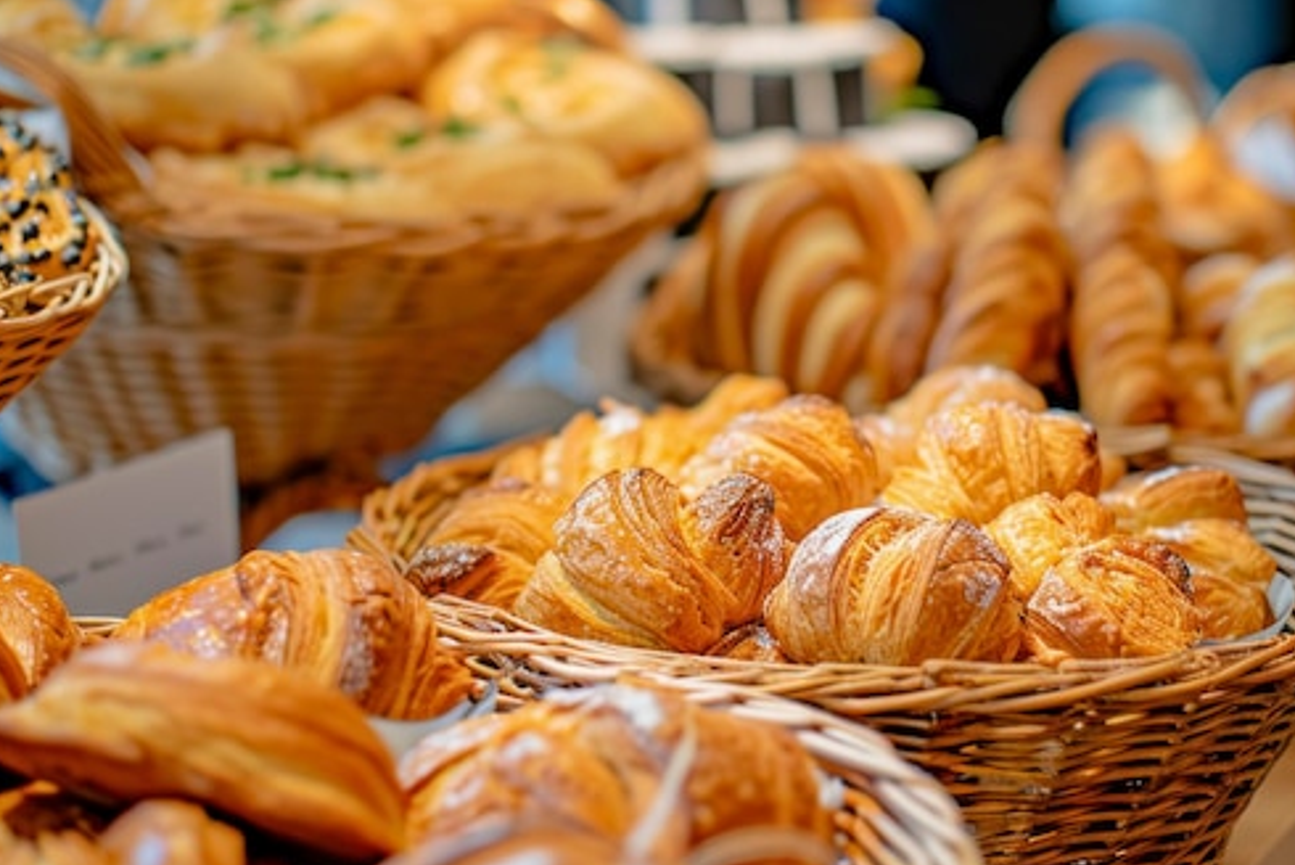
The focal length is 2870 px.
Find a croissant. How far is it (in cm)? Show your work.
Location: (630, 784)
Edge pixels: (418, 747), (831, 821)
Apparent size = sqrt((831 - 418)^2 + (821 - 747)^2) = 420 px
Actual size ≈ 11.3 cm
Depth = focal length * actual size / apparent size = 2870 * 11.3 / 420 = 77.2 cm
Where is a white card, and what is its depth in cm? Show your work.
Location: (136, 525)
Edge pixels: (30, 567), (233, 485)
Apparent size = sqrt((233 - 30)^2 + (567 - 485)^2) = 219 px
Actual size ≈ 8.7 cm
Depth = focal length * actual size / apparent size = 2870 * 8.7 / 219 = 114.0 cm
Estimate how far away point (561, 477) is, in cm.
110.4
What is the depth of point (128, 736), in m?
0.74
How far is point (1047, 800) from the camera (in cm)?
93.0
